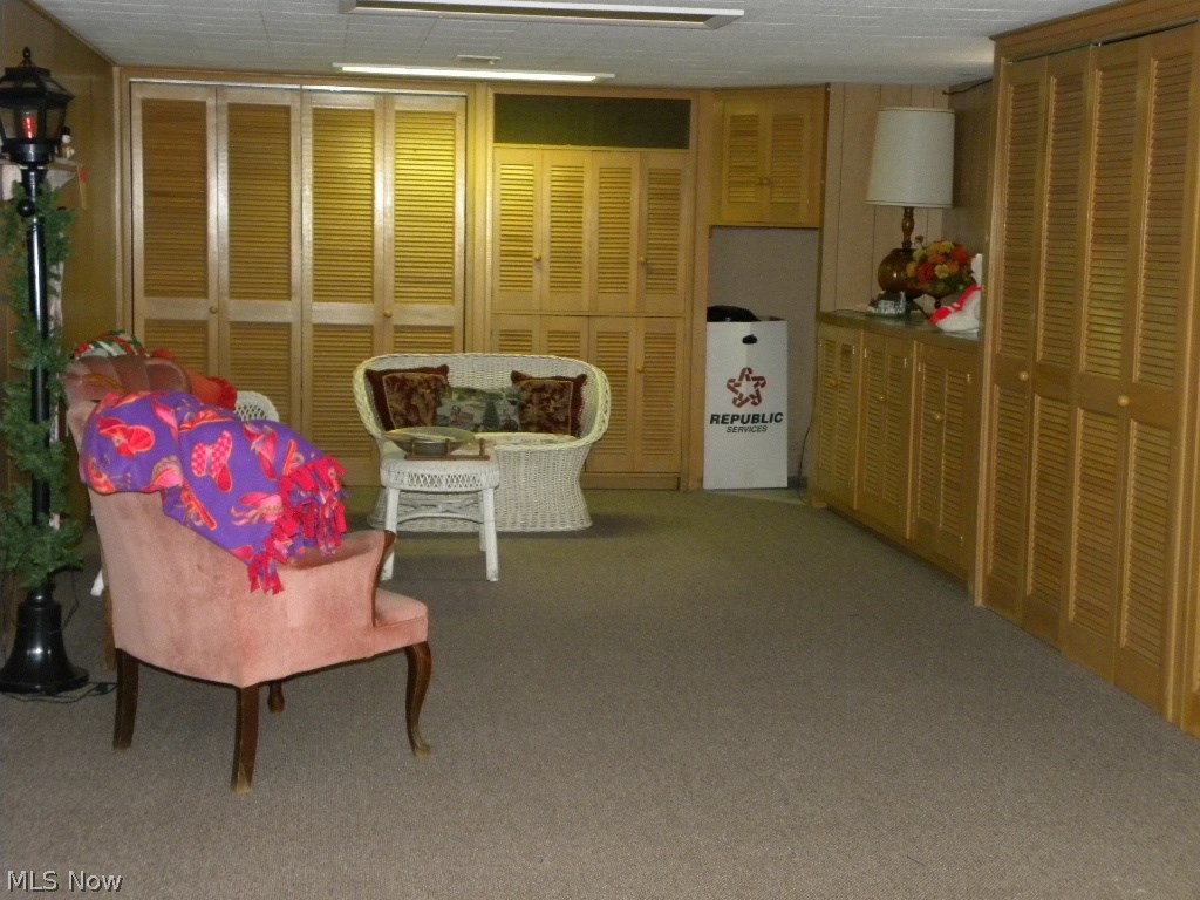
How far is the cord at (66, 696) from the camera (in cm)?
588.0
